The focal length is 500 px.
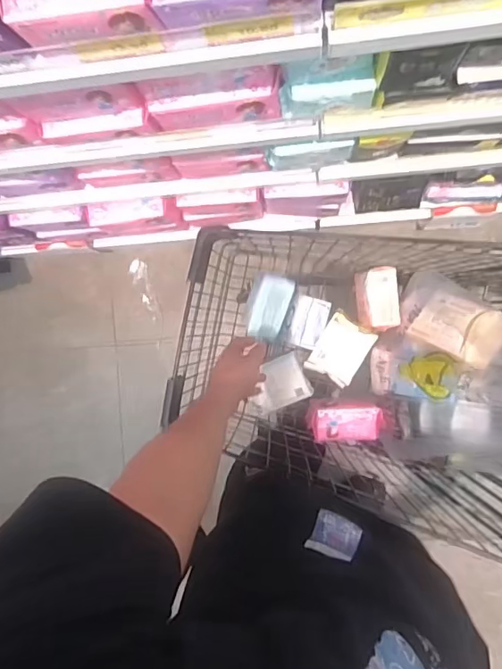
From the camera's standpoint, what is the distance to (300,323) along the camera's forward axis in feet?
3.027

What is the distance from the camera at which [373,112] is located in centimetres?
77.6

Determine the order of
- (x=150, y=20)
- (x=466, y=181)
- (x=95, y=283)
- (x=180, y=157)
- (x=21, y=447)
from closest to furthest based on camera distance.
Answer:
(x=150, y=20)
(x=180, y=157)
(x=466, y=181)
(x=95, y=283)
(x=21, y=447)

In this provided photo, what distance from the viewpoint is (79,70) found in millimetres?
587

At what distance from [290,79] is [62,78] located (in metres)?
0.299

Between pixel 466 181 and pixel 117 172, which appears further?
pixel 466 181

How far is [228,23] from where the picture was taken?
500mm

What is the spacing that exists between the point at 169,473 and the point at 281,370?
1.782 ft

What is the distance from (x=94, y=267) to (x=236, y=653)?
152.7 centimetres

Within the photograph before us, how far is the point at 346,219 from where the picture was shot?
4.468 feet

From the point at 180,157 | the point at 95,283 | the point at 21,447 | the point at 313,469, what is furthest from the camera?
the point at 21,447

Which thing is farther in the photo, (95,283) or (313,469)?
(95,283)

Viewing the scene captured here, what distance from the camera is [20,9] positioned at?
1.558ft

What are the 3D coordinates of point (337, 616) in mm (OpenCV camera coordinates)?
(63, 205, 365)

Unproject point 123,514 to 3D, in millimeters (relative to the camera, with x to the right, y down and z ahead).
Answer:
(-90, 128, 356)

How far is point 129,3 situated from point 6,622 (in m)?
0.501

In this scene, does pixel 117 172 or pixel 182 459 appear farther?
pixel 117 172

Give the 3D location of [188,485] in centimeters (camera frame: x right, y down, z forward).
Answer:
(-6.0, 14.6, 48.6)

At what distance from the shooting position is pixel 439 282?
35.99 inches

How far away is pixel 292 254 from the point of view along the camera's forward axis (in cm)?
99.6

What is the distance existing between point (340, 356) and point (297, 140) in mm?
400

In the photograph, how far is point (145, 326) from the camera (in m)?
1.641

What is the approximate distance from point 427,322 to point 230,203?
565 millimetres
